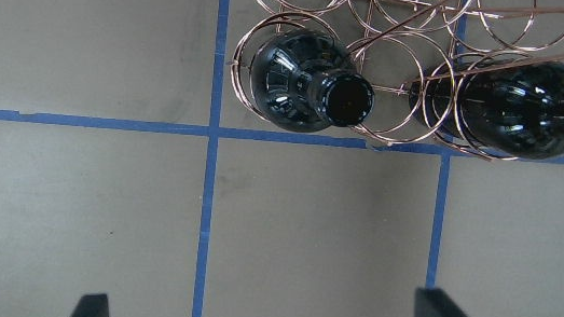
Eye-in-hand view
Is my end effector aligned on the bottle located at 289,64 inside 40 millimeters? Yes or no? No
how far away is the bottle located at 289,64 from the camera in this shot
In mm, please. 319
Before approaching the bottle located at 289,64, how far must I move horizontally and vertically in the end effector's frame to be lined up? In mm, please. 30 to the right, 76 up
